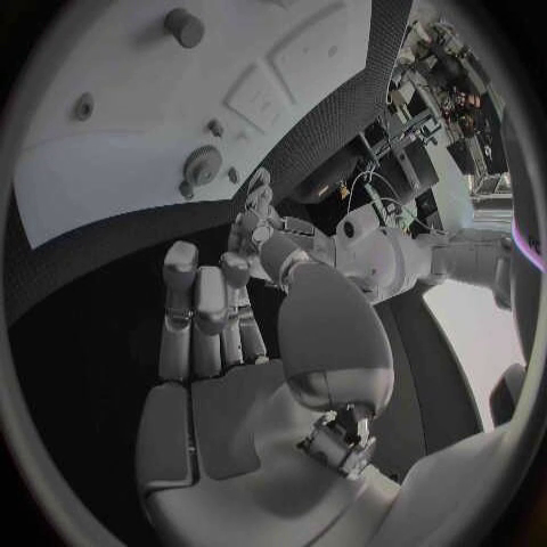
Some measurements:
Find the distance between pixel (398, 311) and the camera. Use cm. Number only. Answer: 174.3
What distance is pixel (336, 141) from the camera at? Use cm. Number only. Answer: 44.9
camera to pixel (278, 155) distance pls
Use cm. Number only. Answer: 33.4
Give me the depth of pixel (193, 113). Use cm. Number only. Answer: 12.0
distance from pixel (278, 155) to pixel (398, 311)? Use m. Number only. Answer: 2.430
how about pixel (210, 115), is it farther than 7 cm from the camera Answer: Yes
